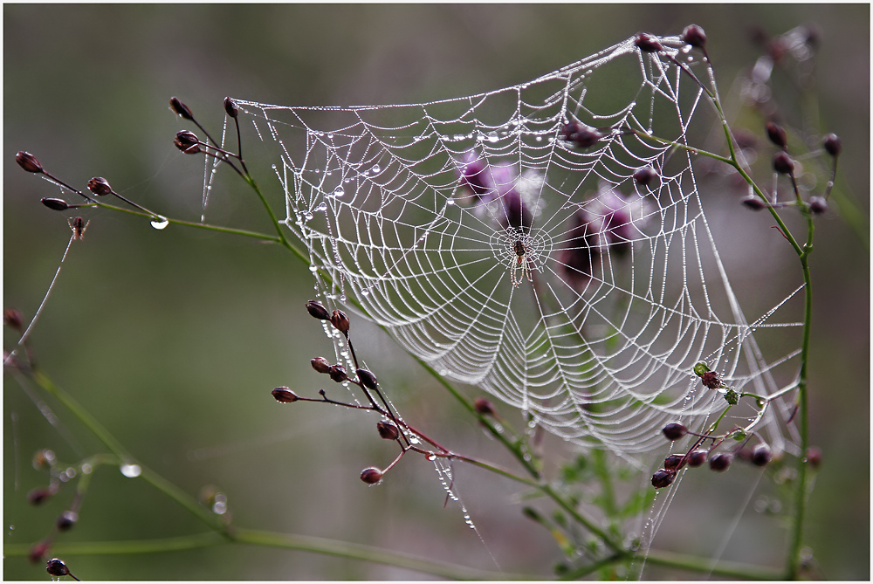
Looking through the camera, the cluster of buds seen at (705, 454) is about 18 cm away.
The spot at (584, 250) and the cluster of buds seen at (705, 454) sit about 8 cm from each other.
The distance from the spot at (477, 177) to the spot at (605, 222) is 4 cm.
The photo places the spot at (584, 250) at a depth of 24 cm.
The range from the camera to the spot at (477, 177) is 23 cm.
